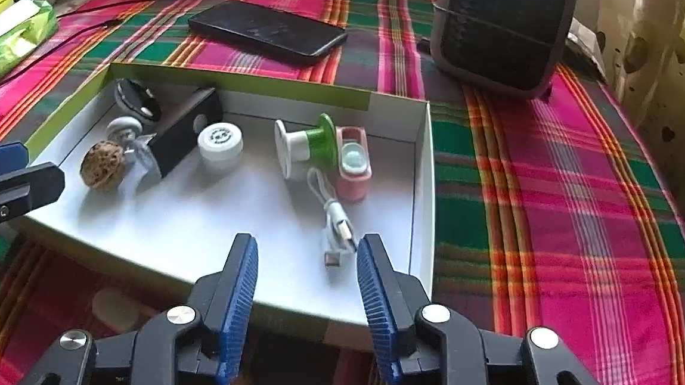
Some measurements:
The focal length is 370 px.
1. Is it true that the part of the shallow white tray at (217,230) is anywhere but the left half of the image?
no
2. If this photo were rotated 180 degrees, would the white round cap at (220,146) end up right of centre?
yes
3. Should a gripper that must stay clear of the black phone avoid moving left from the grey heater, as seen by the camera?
yes
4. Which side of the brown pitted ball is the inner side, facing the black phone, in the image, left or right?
right
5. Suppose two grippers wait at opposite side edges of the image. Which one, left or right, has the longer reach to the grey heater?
left
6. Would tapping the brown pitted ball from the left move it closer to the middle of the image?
yes
